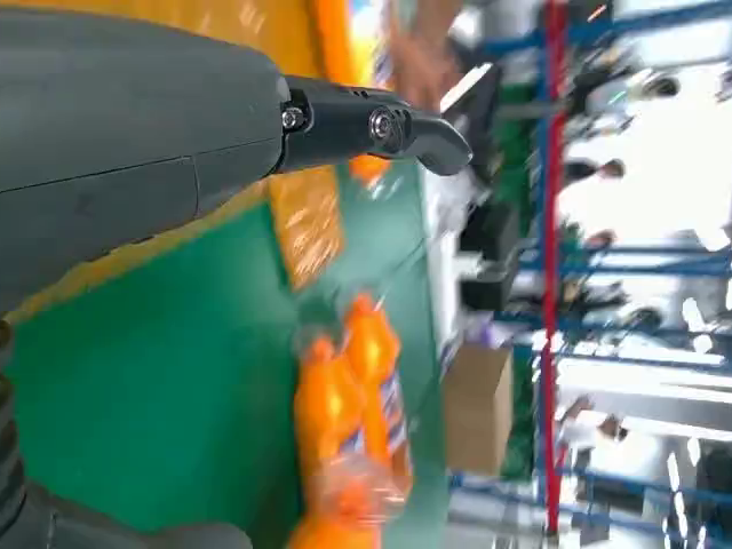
[request] Camera distance of the point at (x=300, y=509), in cm? A rough figure will do. Say it as you would aloud.
[reply] Forty-eight centimetres
[request] please estimate depth for the point at (x=113, y=265)
In cm, please. A rough figure will do. Say it as you would aloud.
[reply] Twenty-nine centimetres
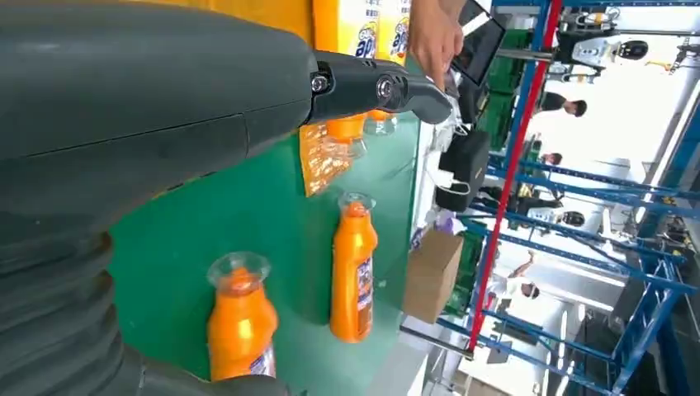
[request] Camera distance of the point at (x=470, y=18), in cm? A rough figure will do. Say it as you would aloud.
[reply] Eighty centimetres
[request] please estimate depth for the point at (x=352, y=241)
In cm, please. A rough figure will do. Say it as you would aloud.
[reply] Fifty-five centimetres
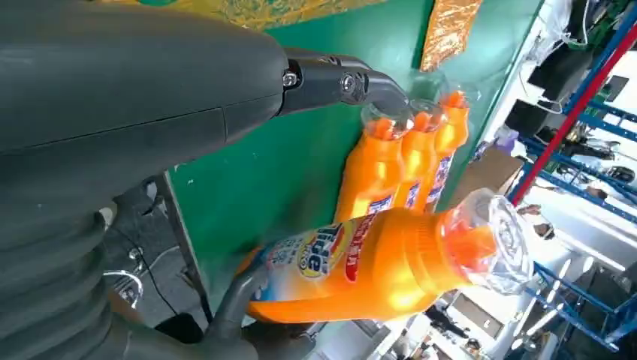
[request] Camera distance of the point at (x=302, y=228), in cm? A rough figure will do. Say it as you would aloud.
[reply] Forty-two centimetres
[request] please estimate depth for the point at (x=326, y=215)
In cm, please. A rough figure will do. Say it as you would aloud.
[reply] Forty-five centimetres
